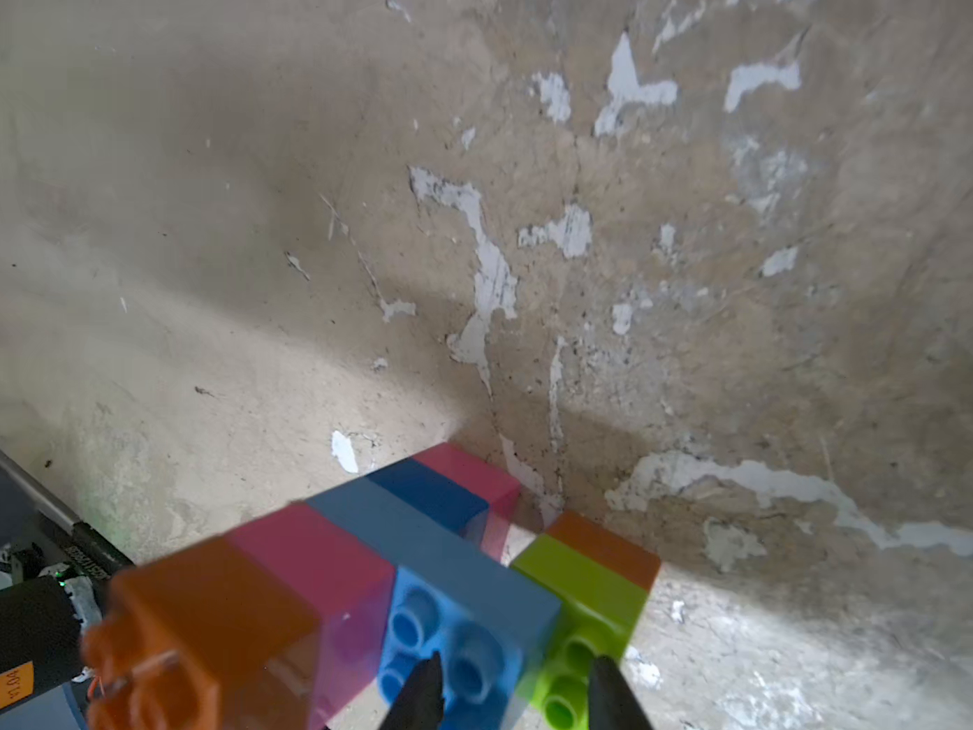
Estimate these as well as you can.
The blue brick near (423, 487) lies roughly 5.6 centimeters from the fingertips.
